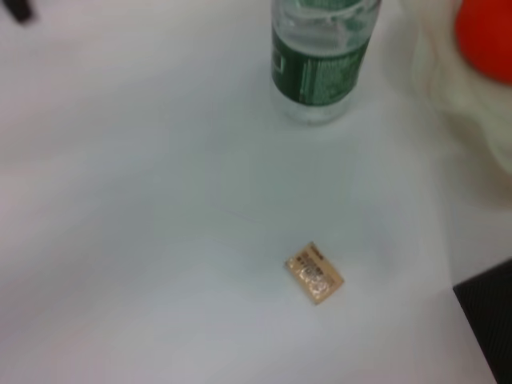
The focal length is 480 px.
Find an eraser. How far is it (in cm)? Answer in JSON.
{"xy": [314, 273], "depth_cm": 29.3}
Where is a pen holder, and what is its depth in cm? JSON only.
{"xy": [490, 321], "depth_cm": 26.8}
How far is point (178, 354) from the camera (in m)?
0.29
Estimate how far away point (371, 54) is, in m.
0.37
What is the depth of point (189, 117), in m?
0.35
